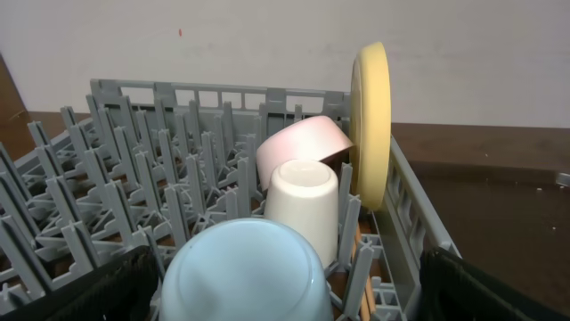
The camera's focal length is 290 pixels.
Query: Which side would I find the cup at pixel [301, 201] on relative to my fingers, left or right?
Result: Right
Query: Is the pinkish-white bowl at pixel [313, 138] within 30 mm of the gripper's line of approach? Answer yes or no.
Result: No
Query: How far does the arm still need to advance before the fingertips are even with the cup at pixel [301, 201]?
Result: Around 121 mm
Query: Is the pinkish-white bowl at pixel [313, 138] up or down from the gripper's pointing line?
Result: Down
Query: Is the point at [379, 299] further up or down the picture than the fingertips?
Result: Down
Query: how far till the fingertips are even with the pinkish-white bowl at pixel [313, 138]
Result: Around 208 mm
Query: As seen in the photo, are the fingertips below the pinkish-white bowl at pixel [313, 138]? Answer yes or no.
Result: Yes
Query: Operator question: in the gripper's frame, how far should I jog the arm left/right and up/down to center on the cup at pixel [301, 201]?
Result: Right 12 mm and down 56 mm
